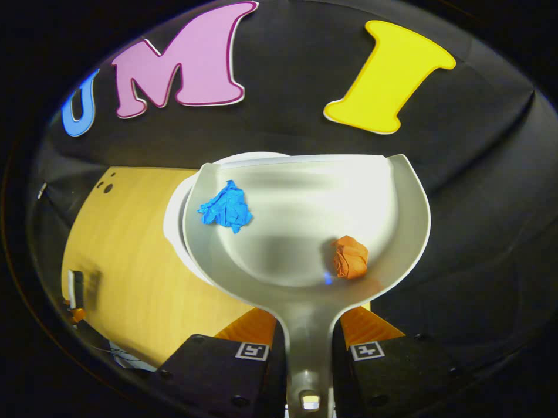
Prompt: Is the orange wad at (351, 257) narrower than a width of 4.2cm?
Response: yes

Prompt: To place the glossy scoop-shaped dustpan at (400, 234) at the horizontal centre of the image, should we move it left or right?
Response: left

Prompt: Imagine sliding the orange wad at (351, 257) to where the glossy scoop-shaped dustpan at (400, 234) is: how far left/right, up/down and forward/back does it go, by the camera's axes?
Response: 4.6cm to the right, 1.9cm up, 0.5cm forward

